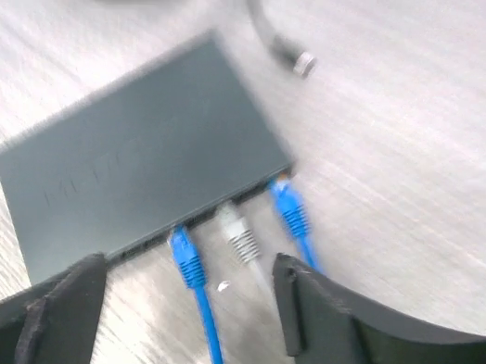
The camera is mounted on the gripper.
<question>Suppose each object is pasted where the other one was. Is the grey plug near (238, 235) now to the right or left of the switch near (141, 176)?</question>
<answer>left</answer>
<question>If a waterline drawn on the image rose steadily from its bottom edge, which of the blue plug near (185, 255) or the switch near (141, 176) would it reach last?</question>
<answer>the switch</answer>
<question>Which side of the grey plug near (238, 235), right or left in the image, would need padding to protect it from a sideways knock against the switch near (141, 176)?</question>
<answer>left</answer>
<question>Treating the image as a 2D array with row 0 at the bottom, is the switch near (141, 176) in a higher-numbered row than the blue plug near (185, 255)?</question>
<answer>yes</answer>
